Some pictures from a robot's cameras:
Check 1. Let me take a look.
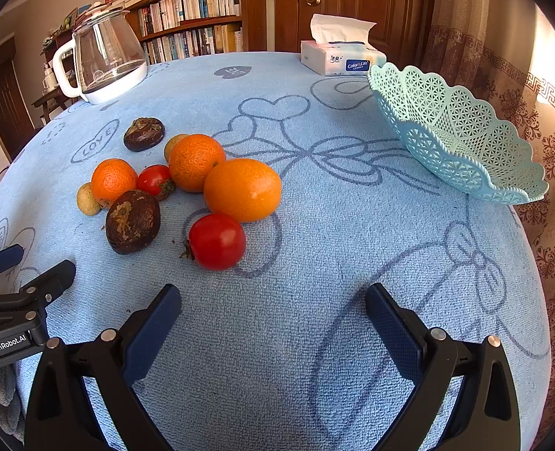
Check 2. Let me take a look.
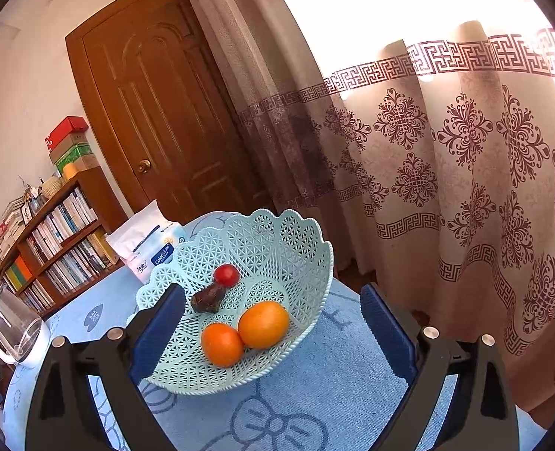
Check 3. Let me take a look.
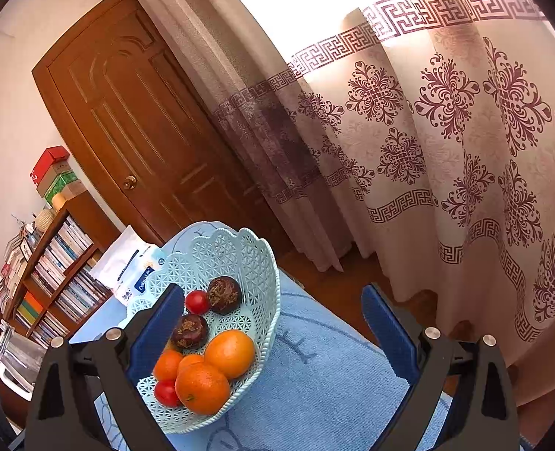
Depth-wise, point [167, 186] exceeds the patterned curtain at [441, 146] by 34.7 in.
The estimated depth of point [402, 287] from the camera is 27.0 in.
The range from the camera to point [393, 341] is 2.9 in.
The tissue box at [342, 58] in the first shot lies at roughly 10.8 in from the camera.
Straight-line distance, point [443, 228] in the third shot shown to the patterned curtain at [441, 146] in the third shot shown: 6.1 in.
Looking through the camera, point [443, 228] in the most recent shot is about 12.6 in away.
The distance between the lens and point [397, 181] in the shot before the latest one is 19.6 in.
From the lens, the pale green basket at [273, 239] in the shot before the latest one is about 10.2 in away.
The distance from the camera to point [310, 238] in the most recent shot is 39.0 in.
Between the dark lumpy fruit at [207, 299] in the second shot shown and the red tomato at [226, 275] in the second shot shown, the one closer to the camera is the dark lumpy fruit.
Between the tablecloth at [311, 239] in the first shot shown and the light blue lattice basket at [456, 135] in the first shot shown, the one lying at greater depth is the light blue lattice basket.
